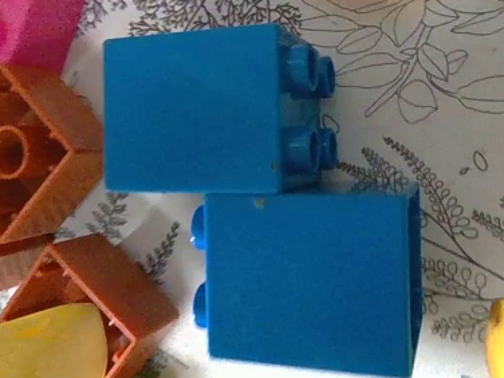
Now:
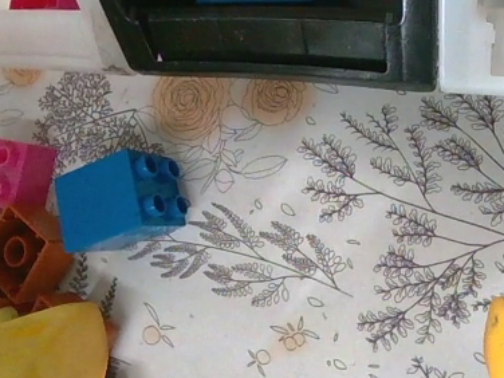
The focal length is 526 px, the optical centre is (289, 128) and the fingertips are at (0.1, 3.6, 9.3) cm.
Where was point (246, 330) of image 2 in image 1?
[414, 371]
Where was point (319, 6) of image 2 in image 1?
out of view
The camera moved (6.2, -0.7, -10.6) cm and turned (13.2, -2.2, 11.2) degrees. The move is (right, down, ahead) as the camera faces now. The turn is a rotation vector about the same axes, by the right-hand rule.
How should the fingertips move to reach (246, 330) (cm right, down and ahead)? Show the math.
In image 1: (414, 371)
Lens distortion: small
With the camera's turn undone = (414, 371) rotated by (-13.2, 2.2, -11.2) degrees = (521, 504)
Shift in x = 521 - 246 = 275 px
Pixels from centre = 521 - 289 = 232 px
Depth = (focal length · move right - pixels from centre · move ahead) / shift = (526 · 6.2 - 232 · (-10.6)) / 275 = (3261.2 - (-2459.2)) / 275 = 5720.4 / 275 = 20.8 cm
Right of the camera = (x - centre x) · depth / focal length = (246 - 289) · 20.8 / 526 = -1.7 cm
Down from the camera = (y - centre y) · depth / focal length = (330 - 128) · 20.8 / 526 = 8.0 cm
From the fingertips = (right, down, depth) - fingertips = (-1.7, 8.0, 20.8) - (0.1, 3.6, 9.3) = (-1.8, 4.4, 11.5) cm
Between the fingers? no
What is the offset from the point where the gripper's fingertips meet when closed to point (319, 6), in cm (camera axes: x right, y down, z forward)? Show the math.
In image 1: out of view, so can't triangulate
Depth by eye ≈ 18.8 cm
Right of the camera = (x - centre x) · depth / focal length = (319 - 289) · 18.8 / 526 = 1.1 cm
Down from the camera = (y - centre y) · depth / focal length = (6 - 128) · 18.8 / 526 = -4.4 cm
From the fingertips = (right, down, depth) - fingertips = (1.1, -4.4, 18.8) - (0.1, 3.6, 9.3) = (1.0, -8.0, 9.5) cm
Between the fingers? no
